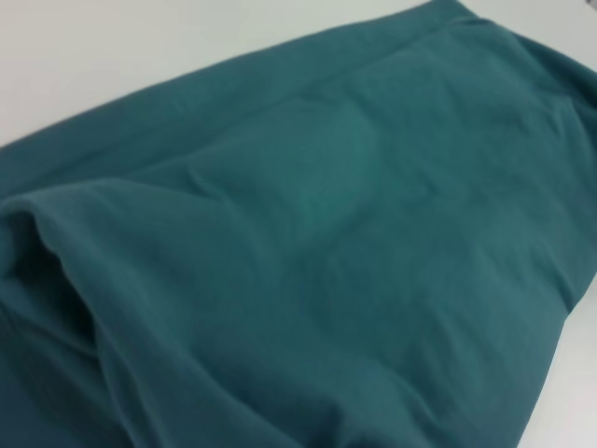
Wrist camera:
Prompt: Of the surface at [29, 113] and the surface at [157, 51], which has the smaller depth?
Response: the surface at [29, 113]

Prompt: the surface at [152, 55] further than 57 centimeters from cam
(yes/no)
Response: no

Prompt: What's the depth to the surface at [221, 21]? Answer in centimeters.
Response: 37.5 centimeters

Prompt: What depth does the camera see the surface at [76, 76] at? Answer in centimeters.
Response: 29.0 centimeters

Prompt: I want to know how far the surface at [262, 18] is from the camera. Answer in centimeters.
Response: 39.8 centimeters

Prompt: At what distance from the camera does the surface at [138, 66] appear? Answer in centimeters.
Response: 31.4 centimeters

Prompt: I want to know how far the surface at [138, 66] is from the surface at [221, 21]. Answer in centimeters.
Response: 8.5 centimeters

